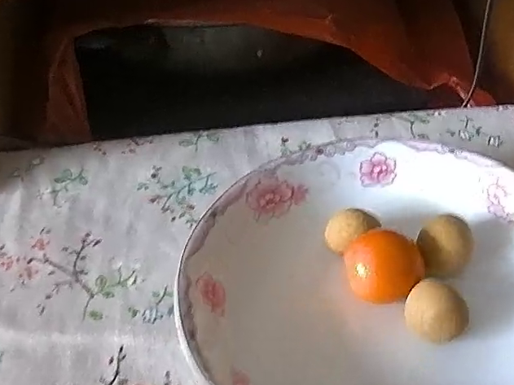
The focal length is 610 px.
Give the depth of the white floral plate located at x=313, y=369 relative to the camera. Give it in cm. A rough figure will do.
About 25 cm
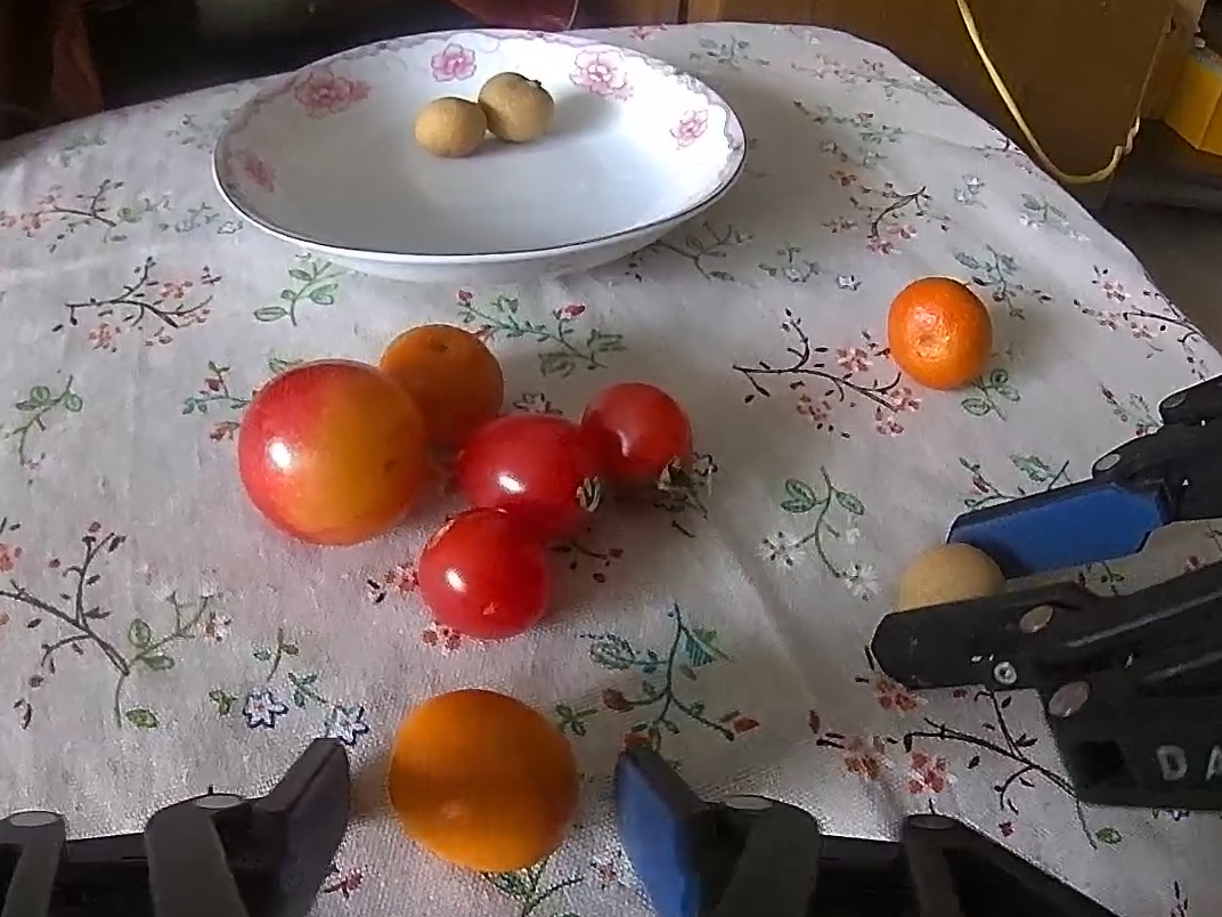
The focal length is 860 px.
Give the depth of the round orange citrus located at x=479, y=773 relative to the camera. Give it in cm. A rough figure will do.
About 14 cm
